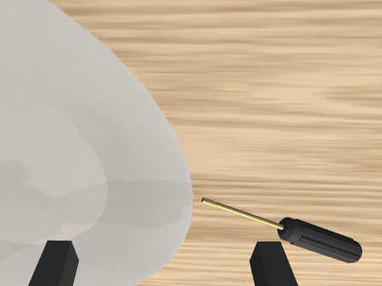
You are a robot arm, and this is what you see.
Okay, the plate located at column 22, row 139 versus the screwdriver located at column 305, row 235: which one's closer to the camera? The plate.
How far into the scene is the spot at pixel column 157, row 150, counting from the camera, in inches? 5.8 inches.
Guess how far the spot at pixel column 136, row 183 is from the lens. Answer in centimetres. 17.3 centimetres.
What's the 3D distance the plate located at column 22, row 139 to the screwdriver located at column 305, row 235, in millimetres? 190 millimetres.
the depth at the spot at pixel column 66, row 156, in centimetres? 16.8 centimetres.
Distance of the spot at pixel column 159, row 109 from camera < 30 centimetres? Yes.
